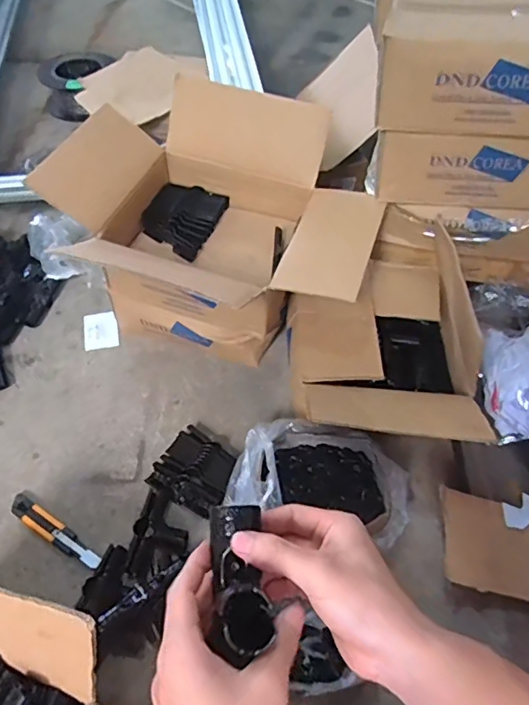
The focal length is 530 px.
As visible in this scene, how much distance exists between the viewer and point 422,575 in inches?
31.92

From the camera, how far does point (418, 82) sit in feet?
2.473

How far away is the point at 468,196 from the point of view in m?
0.890

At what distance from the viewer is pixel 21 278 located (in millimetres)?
1117

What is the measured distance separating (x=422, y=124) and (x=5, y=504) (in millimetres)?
889

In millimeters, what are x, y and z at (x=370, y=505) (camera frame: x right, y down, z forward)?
(169, 244, 850)

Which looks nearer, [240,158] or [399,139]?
[399,139]

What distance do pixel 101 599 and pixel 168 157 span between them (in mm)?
784

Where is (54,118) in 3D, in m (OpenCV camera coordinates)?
(-0.597, -0.663, 1.515)

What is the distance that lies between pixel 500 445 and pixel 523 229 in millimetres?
371

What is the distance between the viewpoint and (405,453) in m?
0.900

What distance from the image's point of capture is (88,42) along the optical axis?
6.143 feet

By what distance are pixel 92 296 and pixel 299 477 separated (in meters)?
0.621

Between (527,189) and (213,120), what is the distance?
1.823ft

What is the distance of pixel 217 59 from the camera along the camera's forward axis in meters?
1.404

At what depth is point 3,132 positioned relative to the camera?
1570 mm

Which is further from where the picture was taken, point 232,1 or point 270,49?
point 270,49

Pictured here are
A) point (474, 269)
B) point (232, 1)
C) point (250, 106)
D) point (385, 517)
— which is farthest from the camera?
point (232, 1)

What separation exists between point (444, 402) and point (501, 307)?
0.287 metres

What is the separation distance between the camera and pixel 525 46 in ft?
2.322

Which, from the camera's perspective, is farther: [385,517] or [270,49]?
[270,49]

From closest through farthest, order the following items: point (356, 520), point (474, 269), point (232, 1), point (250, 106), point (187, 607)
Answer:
1. point (187, 607)
2. point (356, 520)
3. point (250, 106)
4. point (474, 269)
5. point (232, 1)

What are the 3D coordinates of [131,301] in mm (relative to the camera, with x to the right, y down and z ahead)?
(-246, -94, 992)
